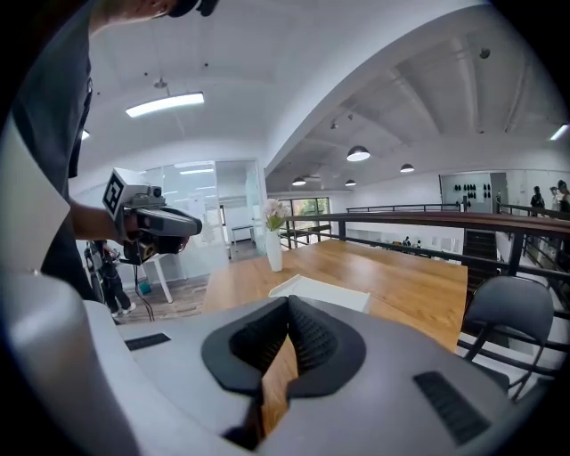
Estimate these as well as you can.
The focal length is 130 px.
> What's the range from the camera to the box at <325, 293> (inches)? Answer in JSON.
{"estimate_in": 14.4}
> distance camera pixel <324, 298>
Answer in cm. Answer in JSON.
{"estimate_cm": 34.5}
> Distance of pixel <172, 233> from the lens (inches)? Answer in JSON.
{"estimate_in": 6.5}
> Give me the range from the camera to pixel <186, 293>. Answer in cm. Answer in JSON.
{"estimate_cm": 192.6}
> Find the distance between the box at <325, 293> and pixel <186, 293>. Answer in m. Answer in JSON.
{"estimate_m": 2.631}
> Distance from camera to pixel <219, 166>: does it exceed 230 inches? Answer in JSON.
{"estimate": false}
